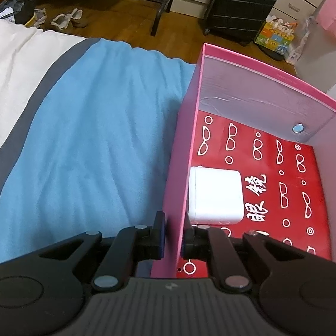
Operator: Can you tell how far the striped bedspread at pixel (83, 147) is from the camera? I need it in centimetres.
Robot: 22.8 centimetres
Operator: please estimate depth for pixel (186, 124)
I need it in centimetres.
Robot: 17.2 centimetres
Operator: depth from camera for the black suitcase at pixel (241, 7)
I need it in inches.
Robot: 39.7 inches
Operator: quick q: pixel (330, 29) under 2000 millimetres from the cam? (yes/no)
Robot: yes
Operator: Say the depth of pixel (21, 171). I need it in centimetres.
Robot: 20.0 centimetres
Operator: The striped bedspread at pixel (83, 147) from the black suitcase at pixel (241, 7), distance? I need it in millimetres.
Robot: 1316 millimetres
